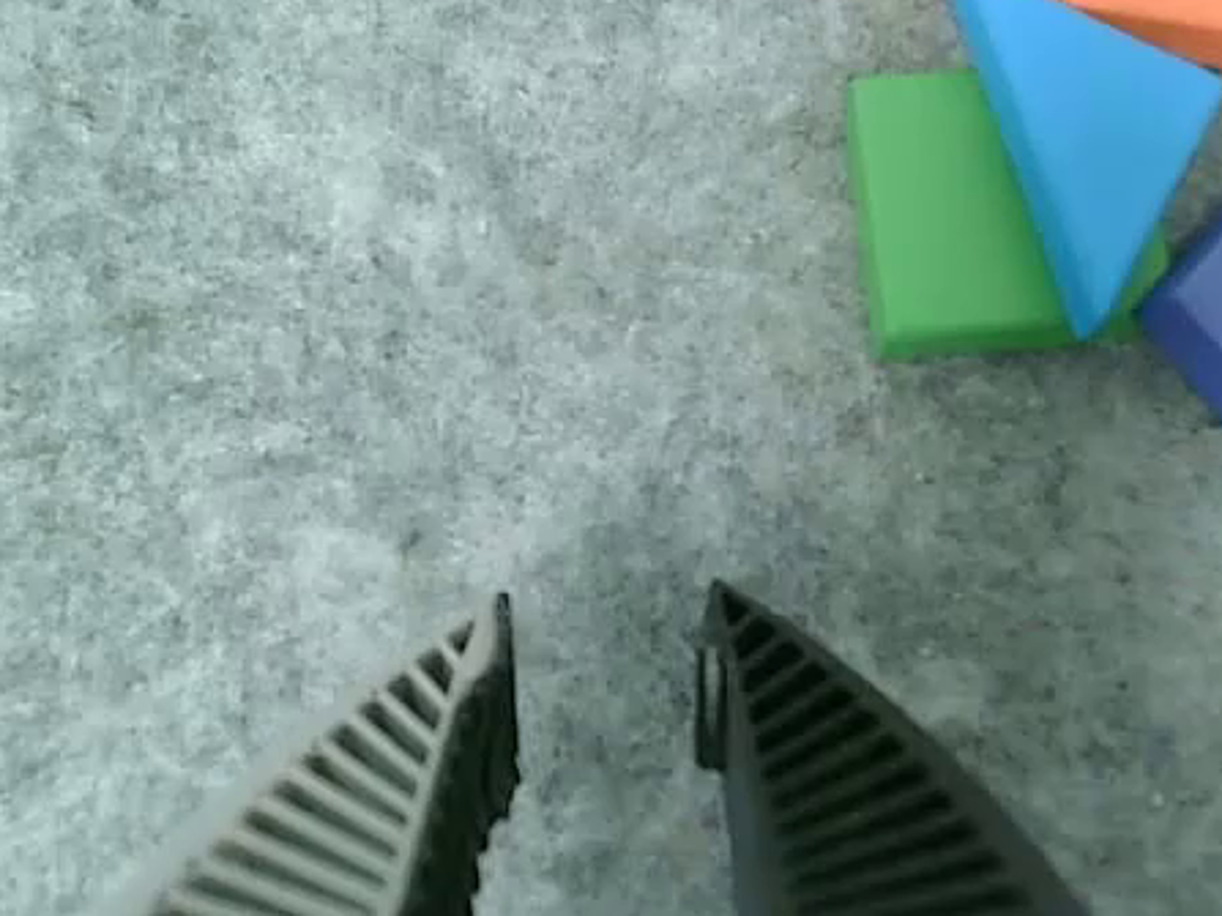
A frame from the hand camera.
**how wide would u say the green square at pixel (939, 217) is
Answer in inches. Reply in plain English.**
To grasp the green square at pixel (939, 217), the gripper must open about 0.7 in.

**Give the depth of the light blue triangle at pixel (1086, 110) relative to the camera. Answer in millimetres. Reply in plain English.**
From where the picture was taken, the light blue triangle at pixel (1086, 110) is about 137 mm away.

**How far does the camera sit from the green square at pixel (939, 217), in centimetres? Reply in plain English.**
In camera coordinates, the green square at pixel (939, 217) has a depth of 14.3 cm.

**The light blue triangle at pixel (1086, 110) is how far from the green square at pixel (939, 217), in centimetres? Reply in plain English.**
The real-world distance between the green square at pixel (939, 217) and the light blue triangle at pixel (1086, 110) is approximately 1.9 cm.

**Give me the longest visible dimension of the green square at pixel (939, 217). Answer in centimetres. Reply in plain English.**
Taking its longest dimension, the green square at pixel (939, 217) measures about 3.3 cm.

